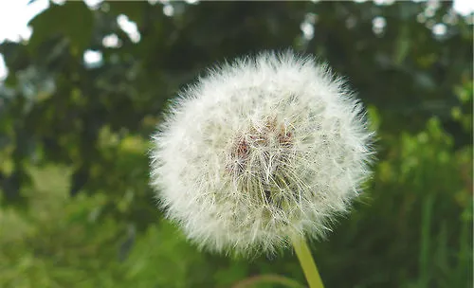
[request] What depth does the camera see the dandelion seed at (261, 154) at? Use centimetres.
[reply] 13.4 cm.
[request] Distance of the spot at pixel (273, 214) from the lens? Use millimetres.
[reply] 133 mm.
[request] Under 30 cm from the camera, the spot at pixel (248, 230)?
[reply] Yes.
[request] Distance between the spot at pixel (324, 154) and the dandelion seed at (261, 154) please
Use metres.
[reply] 0.013 m.
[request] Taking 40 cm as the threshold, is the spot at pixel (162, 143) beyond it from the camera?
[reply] No.
